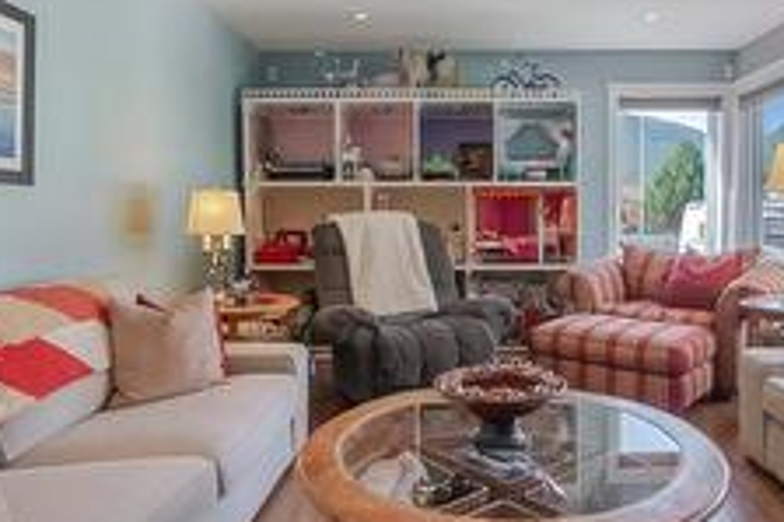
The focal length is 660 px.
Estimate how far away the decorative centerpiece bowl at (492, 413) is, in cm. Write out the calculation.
Edges: (435, 386), (564, 386)
True span ≈ 34.4 cm
Span in the image = 564 - 435 = 129 px
Depth = focal length * true span / span in the image = 660 * 34.4 / 129 = 176.0 cm
